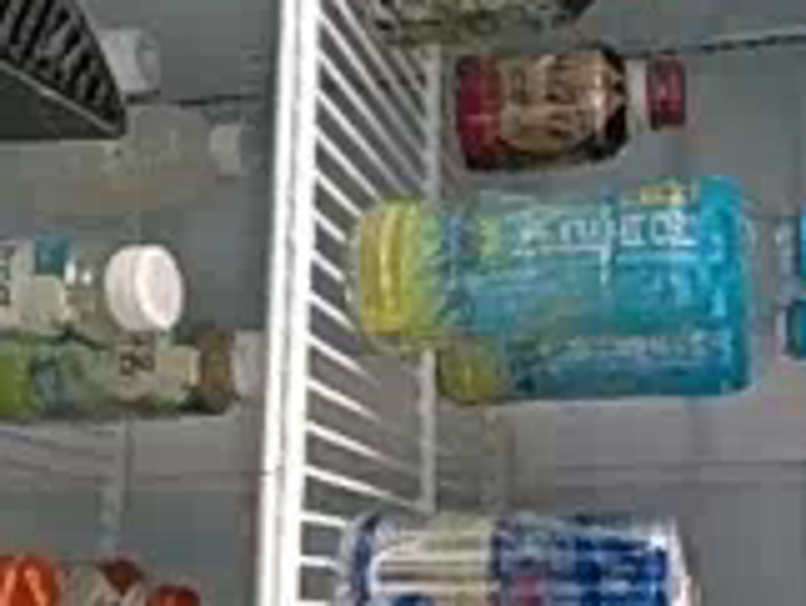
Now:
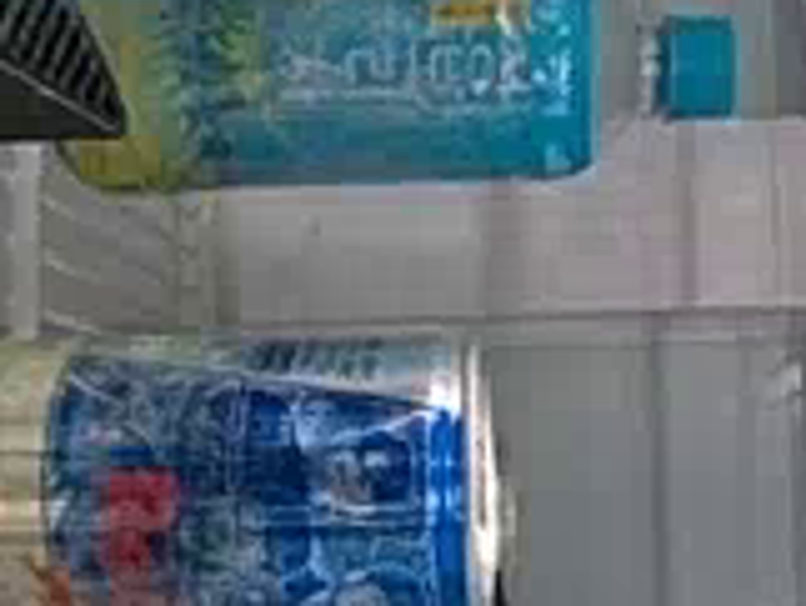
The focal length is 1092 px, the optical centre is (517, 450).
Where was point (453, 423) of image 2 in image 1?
[662, 552]
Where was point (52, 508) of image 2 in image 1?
[492, 585]
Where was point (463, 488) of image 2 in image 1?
[666, 582]
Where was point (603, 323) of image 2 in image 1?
[767, 468]
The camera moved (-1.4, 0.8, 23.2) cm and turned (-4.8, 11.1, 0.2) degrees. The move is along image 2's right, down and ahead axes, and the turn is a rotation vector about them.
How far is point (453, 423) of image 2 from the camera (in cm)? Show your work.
Same point in image 1: (662, 552)
Lens distortion: small
Corrected for the turn = (662, 552) rotated by (4.8, -11.1, -0.2) degrees = (449, 459)
Disparity in y = 459 − 423 = 36 px
Pixels from centre = 459 − 450 = 9 px
Depth = (focal length × move down − pixels from centre × move ahead) ÷ disparity = (1092 × 0.8 − 9 × 23.2) ÷ 36 = (873.6 − 208.8) ÷ 36 = 664.8 ÷ 36 = 18.5 cm
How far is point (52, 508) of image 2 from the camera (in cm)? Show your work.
Same point in image 1: (492, 585)
Lens distortion: small
Corrected for the turn = (492, 585) rotated by (4.8, -11.1, -0.2) degrees = (278, 495)
Disparity in x = 278 − 52 = 226 px
Pixels from centre = 278 − 517 = -239 px
Depth = (focal length × move right − pixels from centre × move ahead) ÷ disparity = (1092 × (-1.4) − (-239) × 23.2) ÷ 226 = (-1528.8 − (-5544.8)) ÷ 226 = 4016 ÷ 226 = 17.8 cm
